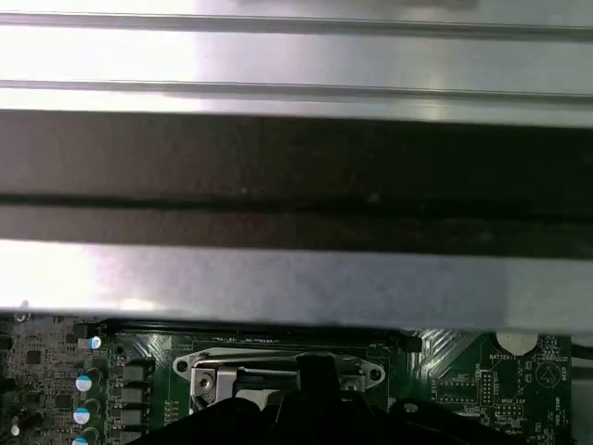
### How much distance separates the camera from point <560, 390>? Give it in mm.
Somewhere near 177 millimetres.

### Distance from camera: which is greater, point <18, 35> or point <515, 365>?
Point <18, 35> is farther.

### For point <306, 59> and point <98, 394>, which is farther from the camera?
Point <306, 59> is further.

### How far into the scene is point <156, 56>, counting from the camera? Give it in mm.
It's about 211 millimetres away.

### Camera distance of point <442, 66>? Give it in mm.
Around 211 millimetres.

### Checking: how far is point <156, 56> from point <560, 390>? Give it in mm.
277 millimetres

### Estimate the real-world distance between point <18, 35> and point <98, 394>. Give it in mm.
Just about 205 millimetres.

